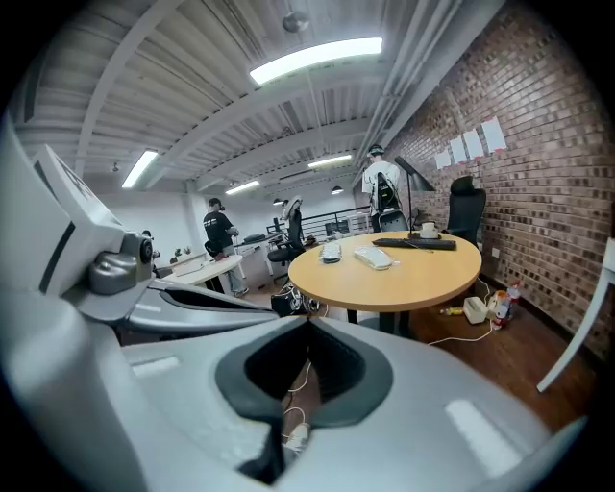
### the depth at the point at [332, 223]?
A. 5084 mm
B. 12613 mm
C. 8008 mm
A

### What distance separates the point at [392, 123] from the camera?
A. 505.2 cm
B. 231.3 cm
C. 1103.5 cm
B

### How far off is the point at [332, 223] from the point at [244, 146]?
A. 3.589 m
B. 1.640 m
A

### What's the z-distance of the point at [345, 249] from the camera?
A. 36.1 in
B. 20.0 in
A

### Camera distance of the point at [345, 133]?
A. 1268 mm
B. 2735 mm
B

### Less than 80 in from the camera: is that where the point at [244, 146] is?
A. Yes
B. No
B

